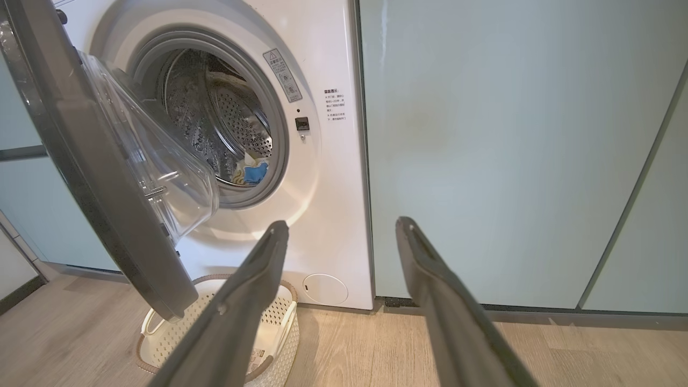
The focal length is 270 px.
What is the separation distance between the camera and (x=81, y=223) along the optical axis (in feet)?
2.312

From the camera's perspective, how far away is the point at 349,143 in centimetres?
41.9

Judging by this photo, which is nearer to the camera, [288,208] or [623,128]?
[623,128]

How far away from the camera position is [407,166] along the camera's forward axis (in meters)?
0.423

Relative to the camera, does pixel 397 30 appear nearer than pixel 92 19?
Yes

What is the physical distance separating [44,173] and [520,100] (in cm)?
104.2

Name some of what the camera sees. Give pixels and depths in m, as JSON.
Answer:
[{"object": "drum", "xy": [214, 113], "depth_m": 0.764}]

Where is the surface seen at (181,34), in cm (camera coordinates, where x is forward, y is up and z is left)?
(39.6, 24.3, 24.5)

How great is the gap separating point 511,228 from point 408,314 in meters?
0.330

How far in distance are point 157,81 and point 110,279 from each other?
2.679 ft

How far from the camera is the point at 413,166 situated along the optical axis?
0.420m

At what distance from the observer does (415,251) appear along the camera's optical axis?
0.082m

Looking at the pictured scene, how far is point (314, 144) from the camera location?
1.474 ft

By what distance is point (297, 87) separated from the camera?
0.407 metres

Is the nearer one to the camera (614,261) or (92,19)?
(92,19)

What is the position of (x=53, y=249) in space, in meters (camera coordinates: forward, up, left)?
(0.826, -0.189, 0.952)

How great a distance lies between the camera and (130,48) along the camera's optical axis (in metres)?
0.421

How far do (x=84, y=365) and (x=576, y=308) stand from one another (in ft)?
3.731
